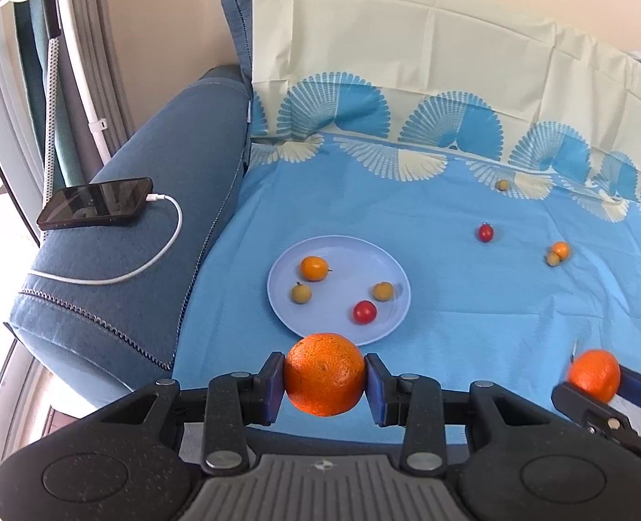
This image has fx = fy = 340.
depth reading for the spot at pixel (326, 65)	24.9 inches
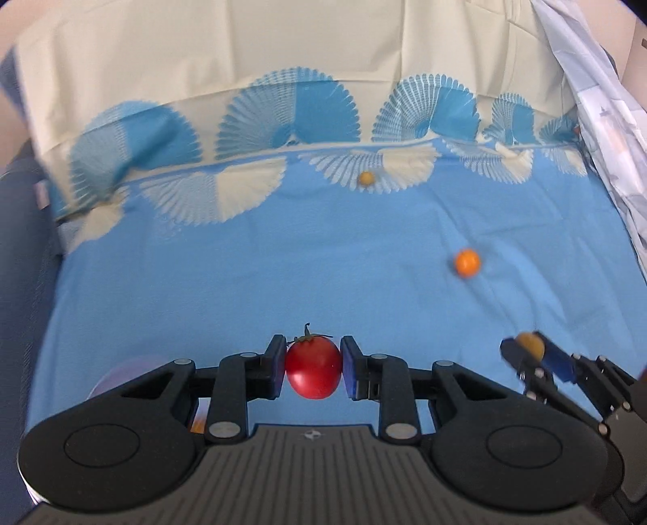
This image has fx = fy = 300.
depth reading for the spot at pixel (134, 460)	1.7 inches
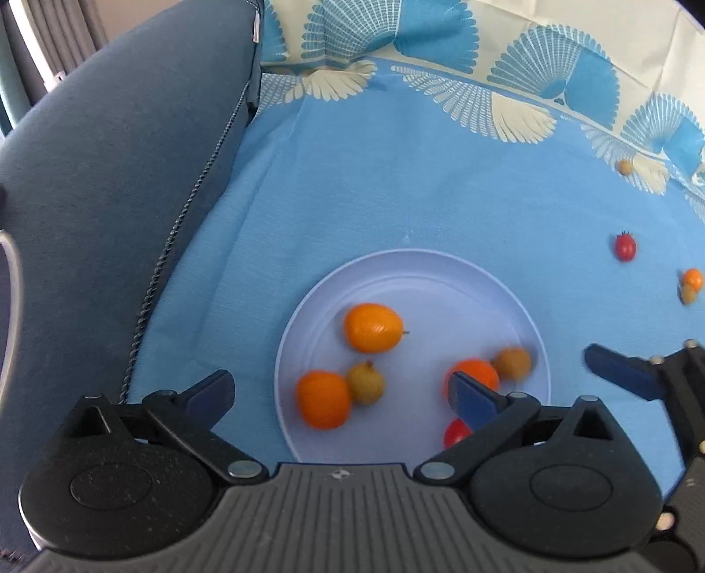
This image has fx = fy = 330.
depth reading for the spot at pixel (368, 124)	13.1 inches
